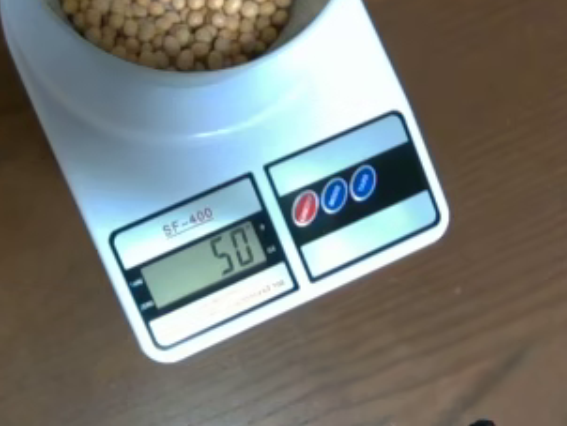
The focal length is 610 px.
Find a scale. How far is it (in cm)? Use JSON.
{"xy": [248, 171], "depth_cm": 26.3}
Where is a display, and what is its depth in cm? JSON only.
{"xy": [228, 254], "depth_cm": 26.3}
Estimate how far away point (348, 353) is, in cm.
28.3
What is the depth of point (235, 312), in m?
0.264
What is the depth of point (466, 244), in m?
0.292
